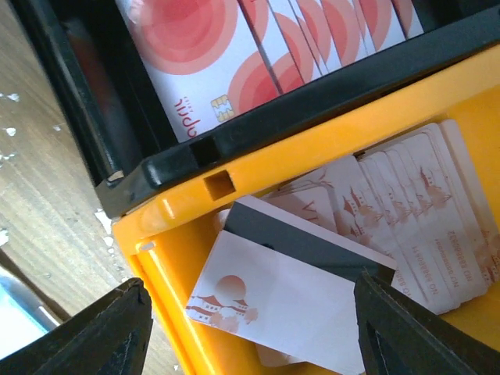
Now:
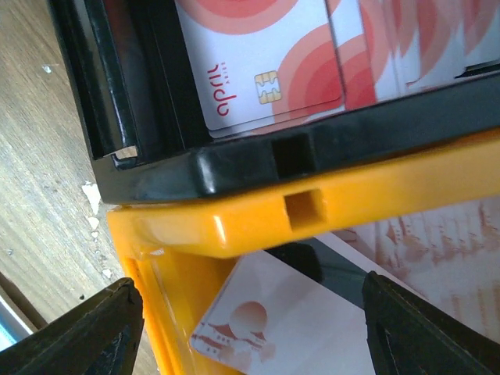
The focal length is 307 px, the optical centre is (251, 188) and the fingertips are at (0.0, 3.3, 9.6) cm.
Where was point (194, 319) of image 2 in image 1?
[186, 294]
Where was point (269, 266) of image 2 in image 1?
[238, 244]
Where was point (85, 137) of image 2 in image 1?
[88, 172]
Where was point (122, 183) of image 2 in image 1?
[115, 198]
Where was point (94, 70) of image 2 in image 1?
[87, 123]
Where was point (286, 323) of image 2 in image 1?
[262, 289]
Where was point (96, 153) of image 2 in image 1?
[97, 182]
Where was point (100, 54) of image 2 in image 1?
[87, 109]
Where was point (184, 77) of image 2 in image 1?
[159, 115]
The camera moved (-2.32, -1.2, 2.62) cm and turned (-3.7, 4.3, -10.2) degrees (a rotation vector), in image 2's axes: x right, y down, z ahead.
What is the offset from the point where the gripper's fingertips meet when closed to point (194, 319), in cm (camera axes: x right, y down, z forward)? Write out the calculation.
Same point in image 1: (186, 294)
Lens distortion: small
With the camera's turn undone = (186, 294) rotated by (3.7, -4.3, 10.2) degrees = (147, 259)
Parallax in y = 259 - 319 = -60 px
Pixels from centre = 259 - 188 = 71 px
Depth = (focal length · move down - pixels from centre · move ahead) / parallax = (307 · (-1.2) - 71 · 2.62) / (-60) = (-368.4 - 186.02) / (-60) = -554.42 / (-60) = 9.2 cm
Right of the camera = (x - centre x) · depth / focal length = (194 - 251) · 9.2 / 307 = -1.7 cm
Down from the camera = (y - centre y) · depth / focal length = (319 - 188) · 9.2 / 307 = 3.9 cm
From the fingertips = (right, down, depth) - fingertips = (-1.7, 3.9, 9.2) - (0.0, 3.3, 9.6) = (-1.7, 0.6, -0.4) cm
Is that point where the fingertips would close? yes
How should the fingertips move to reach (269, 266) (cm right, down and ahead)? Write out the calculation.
Same point in image 1: (238, 244)
Lens distortion: small
With the camera's turn undone = (238, 244) rotated by (3.7, -4.3, 10.2) degrees = (207, 219)
Parallax in x = 207 - 269 = -62 px
Pixels from centre = 207 - 251 = -44 px
Depth = (focal length · move right - pixels from centre · move ahead) / parallax = (307 · (-2.32) - (-44) · 2.62) / (-62) = (-712.24 - (-115.28)) / (-62) = -596.96 / (-62) = 9.6 cm
Right of the camera = (x - centre x) · depth / focal length = (269 - 251) · 9.6 / 307 = 0.6 cm
Down from the camera = (y - centre y) · depth / focal length = (266 - 188) · 9.6 / 307 = 2.4 cm
From the fingertips = (right, down, depth) - fingertips = (0.6, 2.4, 9.6) - (0.0, 3.3, 9.6) = (0.6, -0.9, 0.0) cm
Is that point where the fingertips would close? yes
